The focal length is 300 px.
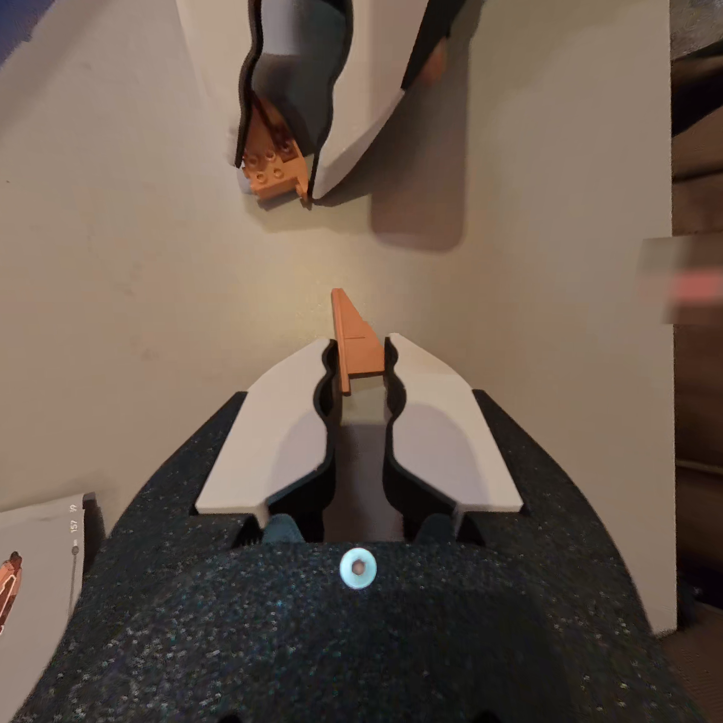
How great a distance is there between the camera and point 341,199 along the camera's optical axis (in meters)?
0.151

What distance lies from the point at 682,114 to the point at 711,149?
3.04 inches

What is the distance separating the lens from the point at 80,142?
0.144 meters

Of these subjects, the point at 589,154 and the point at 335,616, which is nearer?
the point at 335,616

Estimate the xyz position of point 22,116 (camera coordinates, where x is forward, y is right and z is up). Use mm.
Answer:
(143, -160, 115)

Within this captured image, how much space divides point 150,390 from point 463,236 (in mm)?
169

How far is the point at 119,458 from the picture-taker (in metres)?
0.139

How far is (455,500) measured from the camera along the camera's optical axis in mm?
64

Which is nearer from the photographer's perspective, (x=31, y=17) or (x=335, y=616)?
(x=335, y=616)

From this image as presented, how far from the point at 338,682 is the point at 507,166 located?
0.660 feet

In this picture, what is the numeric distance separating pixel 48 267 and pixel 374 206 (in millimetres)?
156

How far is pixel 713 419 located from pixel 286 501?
0.241 metres

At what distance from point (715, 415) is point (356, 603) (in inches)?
9.30

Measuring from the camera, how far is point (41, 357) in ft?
0.454

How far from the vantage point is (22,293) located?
139mm

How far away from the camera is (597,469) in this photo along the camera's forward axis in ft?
0.500

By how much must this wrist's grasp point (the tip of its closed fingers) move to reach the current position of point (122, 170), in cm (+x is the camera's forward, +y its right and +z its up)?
(0.1, -11.3, 8.2)

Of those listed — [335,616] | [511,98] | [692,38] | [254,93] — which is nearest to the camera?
[335,616]

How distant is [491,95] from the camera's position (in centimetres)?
15.9

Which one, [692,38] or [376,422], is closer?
[376,422]

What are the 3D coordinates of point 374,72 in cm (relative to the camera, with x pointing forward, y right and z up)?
(10.8, 0.5, 10.3)

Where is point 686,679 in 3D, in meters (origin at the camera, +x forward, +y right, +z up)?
(0.147, 0.158, -0.154)

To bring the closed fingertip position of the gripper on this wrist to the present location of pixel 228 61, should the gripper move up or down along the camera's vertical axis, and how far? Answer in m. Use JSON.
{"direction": "up", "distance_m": 0.093}

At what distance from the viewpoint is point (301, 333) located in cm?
14.7

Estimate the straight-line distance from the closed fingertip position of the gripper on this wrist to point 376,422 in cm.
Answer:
4.0

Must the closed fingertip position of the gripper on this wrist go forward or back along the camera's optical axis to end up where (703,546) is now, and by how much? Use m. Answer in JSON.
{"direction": "forward", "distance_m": 0.044}

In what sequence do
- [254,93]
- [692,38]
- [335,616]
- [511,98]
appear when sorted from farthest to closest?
[692,38] → [511,98] → [254,93] → [335,616]
